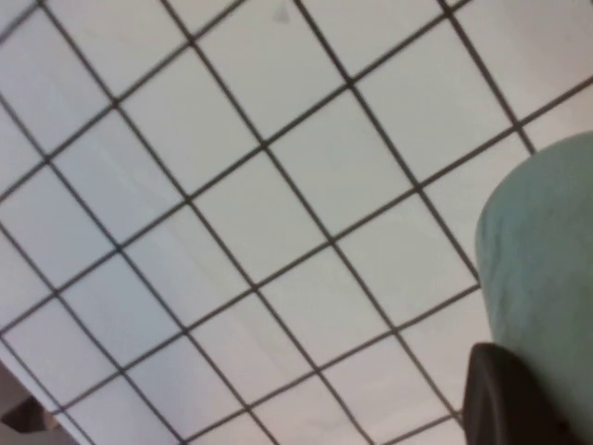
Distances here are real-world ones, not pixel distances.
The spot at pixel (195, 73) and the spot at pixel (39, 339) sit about 15.5 centimeters from each other.
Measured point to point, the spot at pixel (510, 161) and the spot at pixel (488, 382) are 13.6 centimeters apart.
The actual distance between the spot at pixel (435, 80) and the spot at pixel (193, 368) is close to 17.0 centimeters.
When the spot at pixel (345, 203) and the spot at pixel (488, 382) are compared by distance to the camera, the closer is the spot at pixel (488, 382).
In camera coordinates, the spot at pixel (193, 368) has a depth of 27.1 centimeters.
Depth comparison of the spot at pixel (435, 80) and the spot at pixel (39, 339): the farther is the spot at pixel (39, 339).
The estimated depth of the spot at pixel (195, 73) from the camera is 22.3 centimeters.
